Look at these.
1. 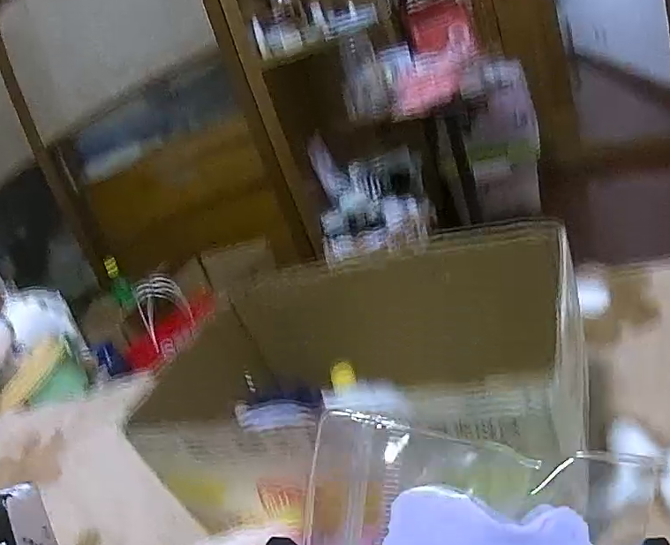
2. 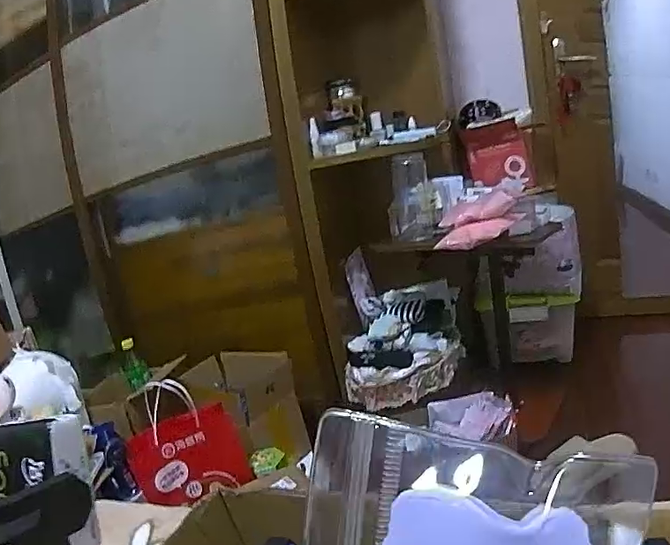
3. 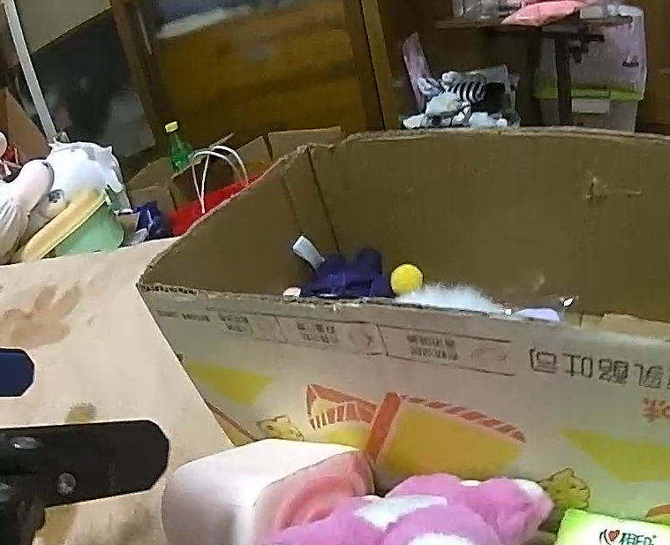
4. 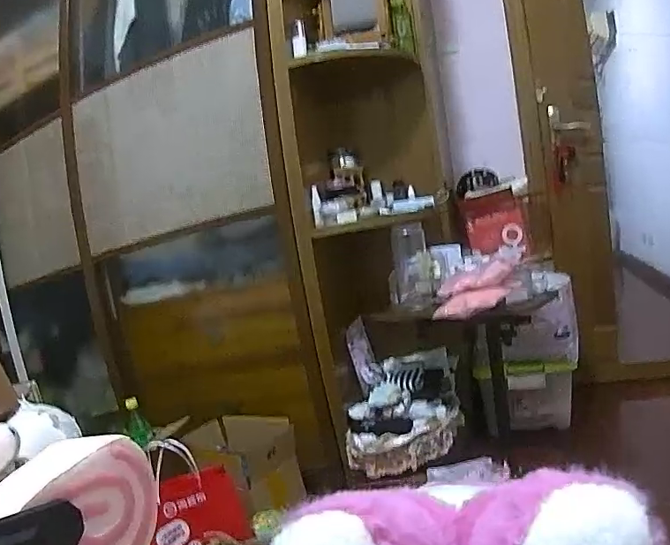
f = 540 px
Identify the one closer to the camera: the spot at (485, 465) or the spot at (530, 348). the spot at (485, 465)
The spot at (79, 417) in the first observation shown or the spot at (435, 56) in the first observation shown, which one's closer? the spot at (79, 417) in the first observation shown
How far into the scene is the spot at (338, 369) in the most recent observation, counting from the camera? 1.39 m
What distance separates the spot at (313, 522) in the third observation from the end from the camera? 0.10 m
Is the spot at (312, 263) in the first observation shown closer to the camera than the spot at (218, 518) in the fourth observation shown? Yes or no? no
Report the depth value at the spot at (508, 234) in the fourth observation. 1.60 m
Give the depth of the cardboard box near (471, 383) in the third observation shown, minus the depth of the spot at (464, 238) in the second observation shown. -0.90 m
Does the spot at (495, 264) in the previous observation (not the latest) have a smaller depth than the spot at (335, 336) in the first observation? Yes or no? yes
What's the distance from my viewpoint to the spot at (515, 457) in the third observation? 0.17 m
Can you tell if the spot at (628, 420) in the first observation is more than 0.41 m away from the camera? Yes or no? no
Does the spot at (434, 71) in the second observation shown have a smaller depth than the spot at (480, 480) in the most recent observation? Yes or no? no
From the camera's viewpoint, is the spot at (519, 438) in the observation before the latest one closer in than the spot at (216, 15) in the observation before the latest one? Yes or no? yes
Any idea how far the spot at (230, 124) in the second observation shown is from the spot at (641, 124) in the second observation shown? 1.30 m
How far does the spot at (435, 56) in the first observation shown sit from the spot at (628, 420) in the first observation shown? 1.11 m
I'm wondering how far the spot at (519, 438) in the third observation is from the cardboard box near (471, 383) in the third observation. 0.03 m
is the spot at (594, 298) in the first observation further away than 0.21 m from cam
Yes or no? yes
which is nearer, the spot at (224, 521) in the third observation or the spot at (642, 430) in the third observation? the spot at (642, 430) in the third observation
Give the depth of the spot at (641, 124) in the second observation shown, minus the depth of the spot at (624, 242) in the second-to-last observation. 1.36 m
